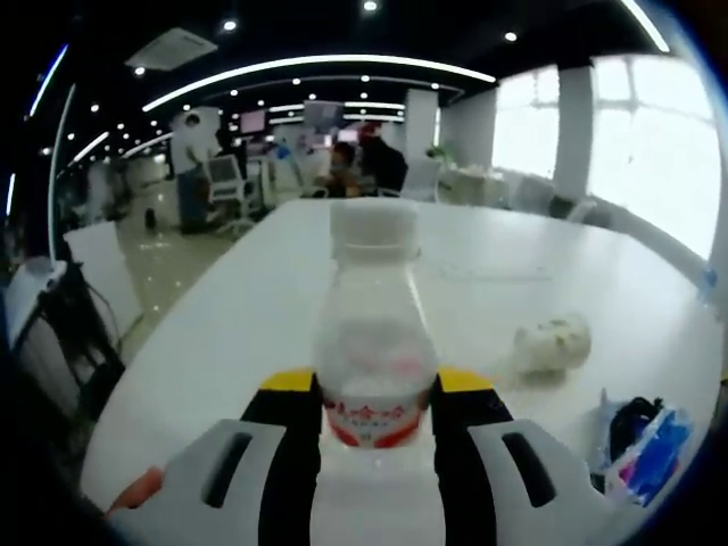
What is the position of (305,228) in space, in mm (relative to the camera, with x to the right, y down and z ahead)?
(-181, -103, 619)

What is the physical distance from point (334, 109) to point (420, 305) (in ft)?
10.505

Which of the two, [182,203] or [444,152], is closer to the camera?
[182,203]

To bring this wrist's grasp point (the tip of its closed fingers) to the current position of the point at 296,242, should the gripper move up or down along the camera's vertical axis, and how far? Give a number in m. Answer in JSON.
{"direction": "up", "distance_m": 0.105}

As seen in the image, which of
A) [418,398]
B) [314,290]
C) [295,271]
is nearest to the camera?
[418,398]

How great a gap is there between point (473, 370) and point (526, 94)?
14.217ft

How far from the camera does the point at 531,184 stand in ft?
6.859

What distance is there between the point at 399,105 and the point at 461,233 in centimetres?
563.7

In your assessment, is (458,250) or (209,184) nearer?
(458,250)

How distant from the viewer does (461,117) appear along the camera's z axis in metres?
4.627

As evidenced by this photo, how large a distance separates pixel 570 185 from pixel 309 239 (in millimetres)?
3134

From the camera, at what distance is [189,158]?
2.155 metres

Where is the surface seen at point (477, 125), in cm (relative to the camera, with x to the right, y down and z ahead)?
(215.7, -294.9, 408.8)

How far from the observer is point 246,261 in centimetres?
43.6

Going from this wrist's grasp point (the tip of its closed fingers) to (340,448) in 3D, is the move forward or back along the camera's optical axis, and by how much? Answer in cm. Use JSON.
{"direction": "forward", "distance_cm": 2.9}

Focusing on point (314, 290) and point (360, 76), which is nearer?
point (314, 290)

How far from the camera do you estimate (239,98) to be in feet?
12.352

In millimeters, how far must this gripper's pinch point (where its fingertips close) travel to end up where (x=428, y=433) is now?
113

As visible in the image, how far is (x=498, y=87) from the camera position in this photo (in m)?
3.138

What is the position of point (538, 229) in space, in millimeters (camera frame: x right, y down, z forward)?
(634, -146, 766)

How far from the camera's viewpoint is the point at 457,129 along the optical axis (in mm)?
4857

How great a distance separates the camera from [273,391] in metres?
0.080

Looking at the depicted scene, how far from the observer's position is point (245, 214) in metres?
2.782

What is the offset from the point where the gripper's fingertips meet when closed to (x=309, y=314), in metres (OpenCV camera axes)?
(-0.082, 0.012, 0.185)

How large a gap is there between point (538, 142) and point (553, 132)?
35.9 centimetres

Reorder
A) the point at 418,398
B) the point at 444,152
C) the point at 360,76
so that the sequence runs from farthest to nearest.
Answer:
the point at 360,76 → the point at 444,152 → the point at 418,398

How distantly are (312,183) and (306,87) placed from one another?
3.674m
